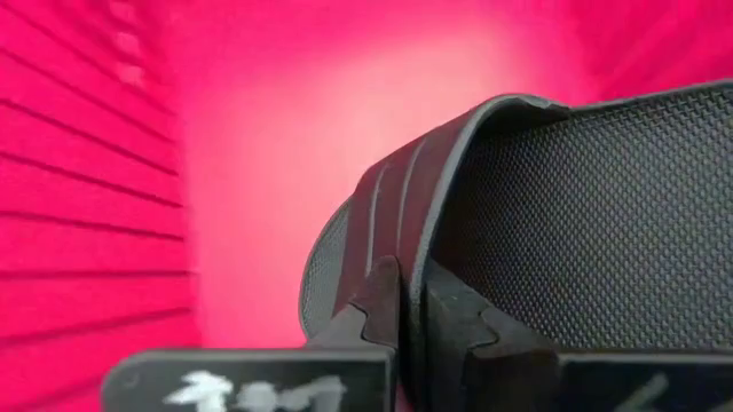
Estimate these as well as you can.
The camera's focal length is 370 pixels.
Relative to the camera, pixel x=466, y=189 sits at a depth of 162 millimeters.
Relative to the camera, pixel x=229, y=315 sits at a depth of 327 millimeters.
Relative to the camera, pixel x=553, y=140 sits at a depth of 150 millimeters.
